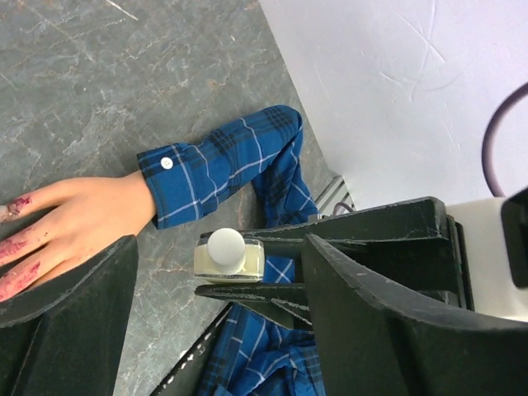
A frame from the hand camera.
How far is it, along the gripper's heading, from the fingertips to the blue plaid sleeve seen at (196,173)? 18.5 centimeters
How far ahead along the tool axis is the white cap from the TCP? 1.3 centimeters
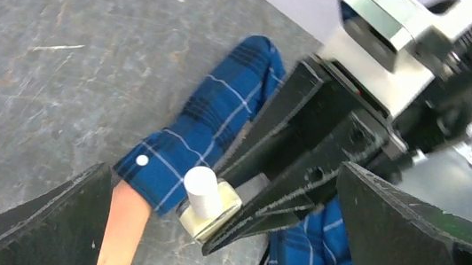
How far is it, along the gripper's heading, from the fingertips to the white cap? 1.9 centimeters
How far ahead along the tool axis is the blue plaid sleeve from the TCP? 20.6 centimeters
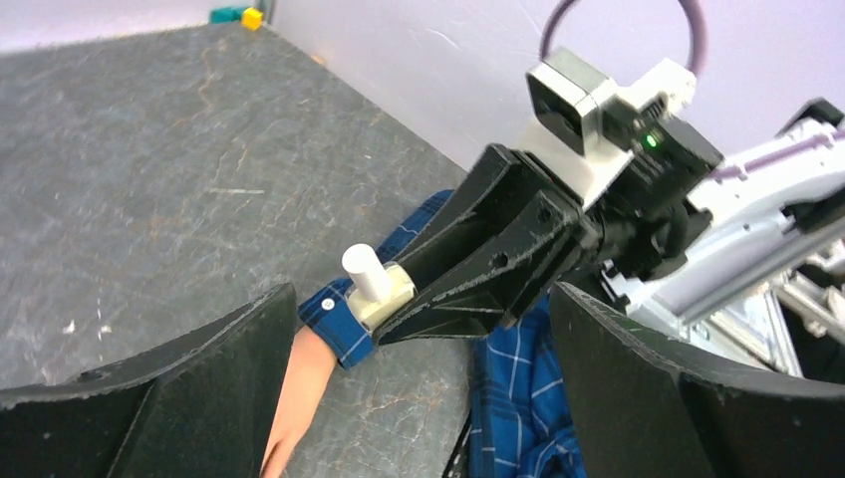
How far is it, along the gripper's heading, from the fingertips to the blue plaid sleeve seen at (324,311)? 13.9 centimeters
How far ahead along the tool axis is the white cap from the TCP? 3.6 centimeters
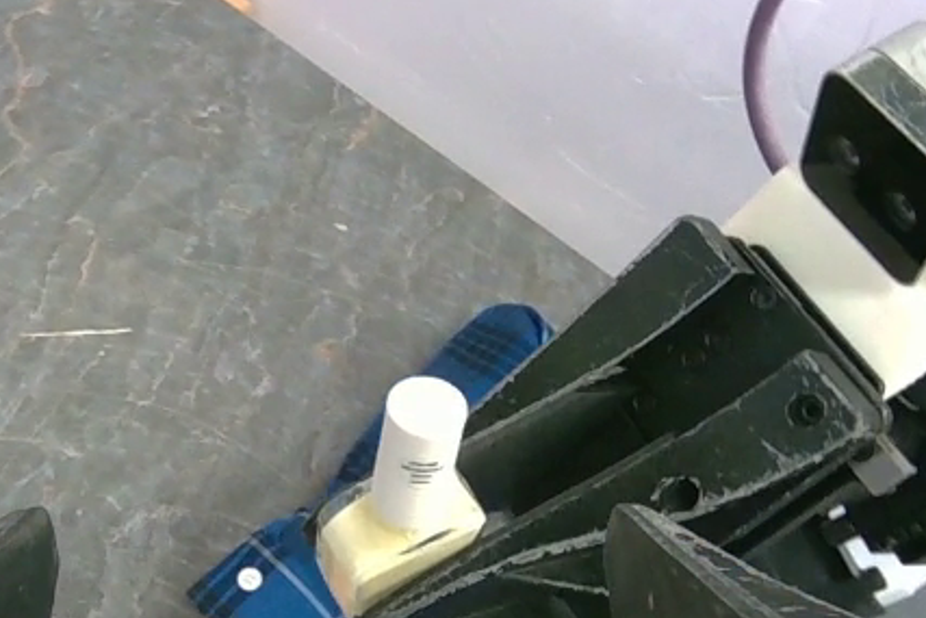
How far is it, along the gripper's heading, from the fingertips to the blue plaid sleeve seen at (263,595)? 15.8 centimeters
